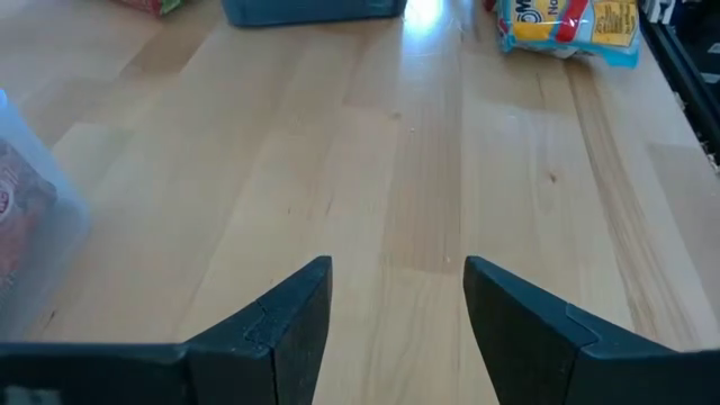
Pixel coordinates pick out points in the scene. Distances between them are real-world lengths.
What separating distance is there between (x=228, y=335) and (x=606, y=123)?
0.327 metres

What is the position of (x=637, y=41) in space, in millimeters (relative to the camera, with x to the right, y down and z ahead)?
(231, -139, 303)

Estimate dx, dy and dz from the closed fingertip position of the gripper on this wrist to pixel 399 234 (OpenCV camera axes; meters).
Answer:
(0.012, -0.002, 0.113)

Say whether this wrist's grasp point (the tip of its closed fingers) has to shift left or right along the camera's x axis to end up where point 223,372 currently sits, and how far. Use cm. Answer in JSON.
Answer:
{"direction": "left", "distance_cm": 2.7}

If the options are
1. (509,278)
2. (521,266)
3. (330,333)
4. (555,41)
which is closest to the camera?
(509,278)

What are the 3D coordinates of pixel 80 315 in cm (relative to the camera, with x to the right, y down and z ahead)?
(-14.6, 5.7, 18.6)

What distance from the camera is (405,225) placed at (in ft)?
0.741

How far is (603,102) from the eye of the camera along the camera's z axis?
0.303m

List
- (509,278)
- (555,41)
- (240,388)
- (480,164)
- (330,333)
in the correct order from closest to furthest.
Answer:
(240,388), (509,278), (330,333), (480,164), (555,41)

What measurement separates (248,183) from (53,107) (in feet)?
0.569

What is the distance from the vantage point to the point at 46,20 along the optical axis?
337 mm

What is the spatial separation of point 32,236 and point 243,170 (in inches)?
4.63

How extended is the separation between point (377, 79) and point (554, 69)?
6.43 inches

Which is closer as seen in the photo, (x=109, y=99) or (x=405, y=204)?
(x=405, y=204)

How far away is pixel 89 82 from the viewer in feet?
0.955

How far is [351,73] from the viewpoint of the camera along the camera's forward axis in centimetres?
31.2

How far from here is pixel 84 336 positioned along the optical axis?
18.0 centimetres

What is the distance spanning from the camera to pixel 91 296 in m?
0.191

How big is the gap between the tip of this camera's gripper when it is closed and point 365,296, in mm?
95

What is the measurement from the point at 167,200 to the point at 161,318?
0.077 metres

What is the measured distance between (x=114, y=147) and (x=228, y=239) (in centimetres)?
11.8

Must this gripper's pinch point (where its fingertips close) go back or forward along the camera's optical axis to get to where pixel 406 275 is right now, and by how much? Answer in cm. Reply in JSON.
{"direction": "forward", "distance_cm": 9.8}

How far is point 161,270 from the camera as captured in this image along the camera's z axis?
7.96 inches

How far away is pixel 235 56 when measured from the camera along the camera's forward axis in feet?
1.046

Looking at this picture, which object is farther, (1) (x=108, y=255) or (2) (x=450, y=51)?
(2) (x=450, y=51)

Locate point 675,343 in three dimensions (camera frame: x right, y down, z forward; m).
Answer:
(0.165, 0.073, 0.190)

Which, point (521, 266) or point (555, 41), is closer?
point (521, 266)
